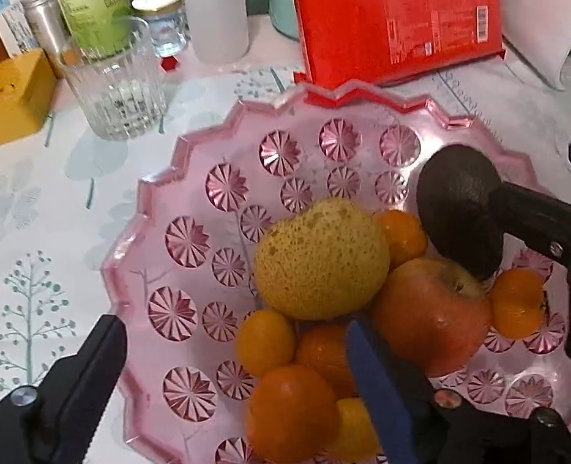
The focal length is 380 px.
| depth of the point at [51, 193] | 0.272 m |
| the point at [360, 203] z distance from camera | 0.256 m |
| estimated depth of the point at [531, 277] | 0.174 m |
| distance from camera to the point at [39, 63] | 0.309 m |
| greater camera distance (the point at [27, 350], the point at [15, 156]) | the point at [15, 156] |
